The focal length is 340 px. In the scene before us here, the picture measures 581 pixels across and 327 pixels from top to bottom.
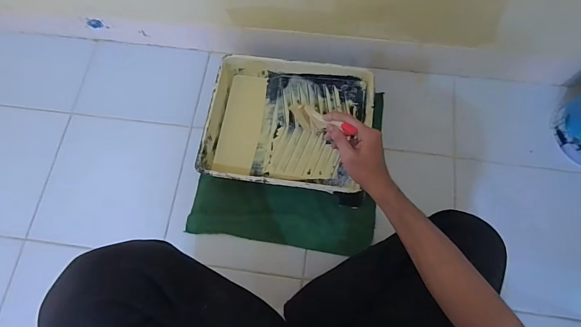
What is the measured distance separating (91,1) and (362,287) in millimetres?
825

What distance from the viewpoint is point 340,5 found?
641 millimetres

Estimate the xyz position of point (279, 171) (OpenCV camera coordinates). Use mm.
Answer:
(-23, 17, 709)

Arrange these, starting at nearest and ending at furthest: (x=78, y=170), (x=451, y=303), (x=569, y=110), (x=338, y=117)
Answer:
(x=451, y=303)
(x=338, y=117)
(x=569, y=110)
(x=78, y=170)

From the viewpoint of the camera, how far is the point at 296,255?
0.698 metres

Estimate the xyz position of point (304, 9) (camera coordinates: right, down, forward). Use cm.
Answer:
(2.8, -30.7, 67.1)

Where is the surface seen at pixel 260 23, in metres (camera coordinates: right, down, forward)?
(-0.067, -0.308, 0.744)

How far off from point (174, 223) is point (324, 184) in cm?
32.6

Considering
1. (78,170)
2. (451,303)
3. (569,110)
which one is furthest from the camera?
(78,170)

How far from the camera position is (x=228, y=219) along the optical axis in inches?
28.36

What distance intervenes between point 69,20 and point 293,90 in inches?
22.04

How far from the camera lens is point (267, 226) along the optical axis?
71.9 centimetres

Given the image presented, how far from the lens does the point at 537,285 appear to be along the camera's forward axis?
2.413 feet

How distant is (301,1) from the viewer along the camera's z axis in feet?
2.126

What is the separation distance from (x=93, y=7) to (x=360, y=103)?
2.105 ft

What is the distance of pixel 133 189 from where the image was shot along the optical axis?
86.1cm

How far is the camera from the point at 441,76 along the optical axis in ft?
2.567

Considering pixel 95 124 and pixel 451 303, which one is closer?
pixel 451 303

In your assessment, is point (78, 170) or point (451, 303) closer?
point (451, 303)

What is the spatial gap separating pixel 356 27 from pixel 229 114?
1.089 feet

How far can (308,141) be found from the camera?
0.729 m

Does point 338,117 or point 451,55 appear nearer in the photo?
point 338,117

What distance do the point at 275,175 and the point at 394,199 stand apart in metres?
0.280
